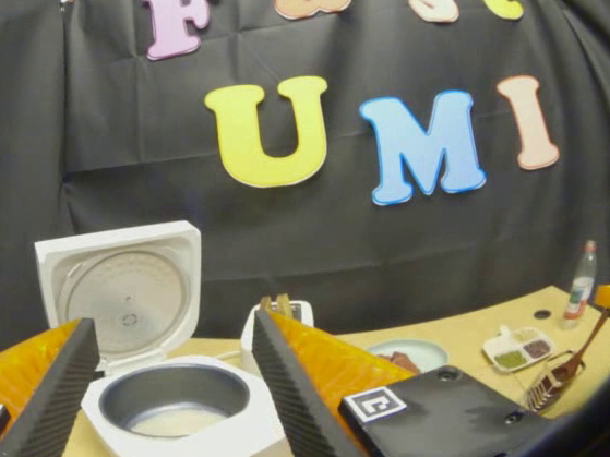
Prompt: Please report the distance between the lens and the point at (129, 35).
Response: 95.2 cm

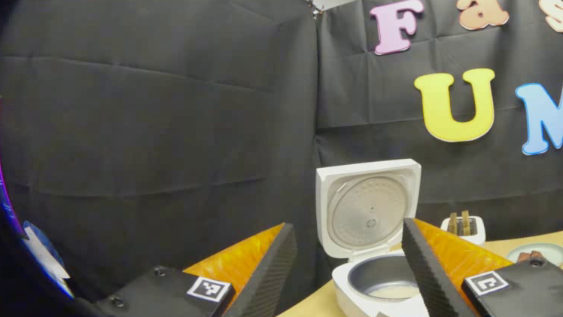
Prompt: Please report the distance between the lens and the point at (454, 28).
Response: 73.5 cm

